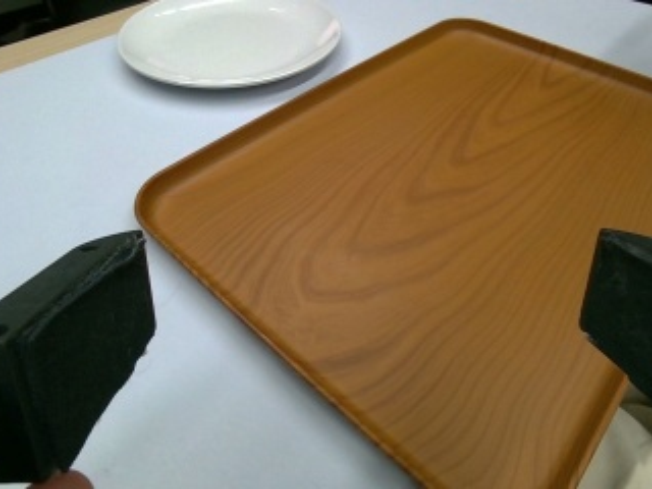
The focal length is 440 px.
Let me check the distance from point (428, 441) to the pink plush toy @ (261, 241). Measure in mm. There isn't a pink plush toy in this view.
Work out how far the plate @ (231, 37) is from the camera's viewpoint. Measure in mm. 425 mm
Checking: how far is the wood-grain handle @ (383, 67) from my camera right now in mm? No wood-grain handle in view, so I can't say.
